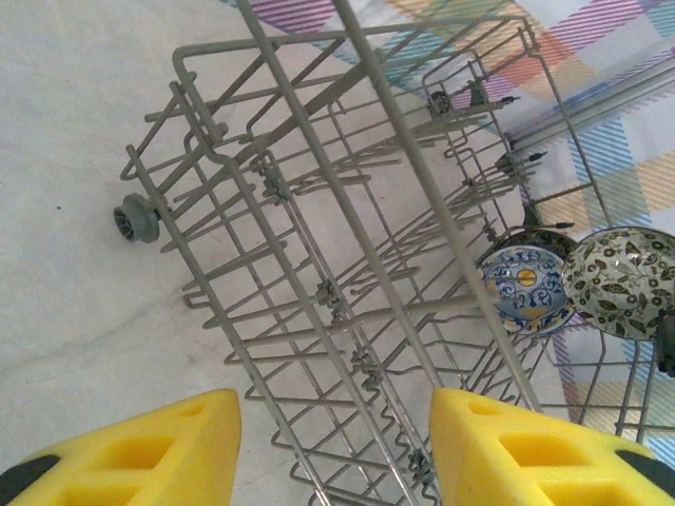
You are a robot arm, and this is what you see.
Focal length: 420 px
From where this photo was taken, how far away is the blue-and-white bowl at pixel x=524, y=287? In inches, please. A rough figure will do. About 21 inches.
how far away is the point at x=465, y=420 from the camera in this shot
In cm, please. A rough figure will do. About 7 centimeters.
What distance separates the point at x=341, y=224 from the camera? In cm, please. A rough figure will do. About 44 centimeters.
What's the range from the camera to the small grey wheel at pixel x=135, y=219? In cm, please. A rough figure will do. About 27 centimeters.
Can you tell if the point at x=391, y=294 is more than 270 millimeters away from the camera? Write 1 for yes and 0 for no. 0
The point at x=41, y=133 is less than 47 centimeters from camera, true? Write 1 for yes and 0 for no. 1
